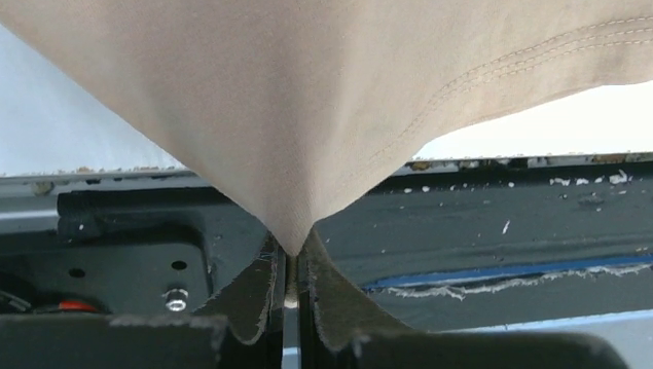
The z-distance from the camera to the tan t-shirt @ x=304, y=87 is 12.8 centimetres.
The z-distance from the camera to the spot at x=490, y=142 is 17.1 centimetres.
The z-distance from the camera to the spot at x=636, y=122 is 17.6 centimetres.
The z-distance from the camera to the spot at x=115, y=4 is 11.3 centimetres.
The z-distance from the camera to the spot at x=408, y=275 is 22.5 centimetres.
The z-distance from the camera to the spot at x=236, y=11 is 11.8 centimetres.
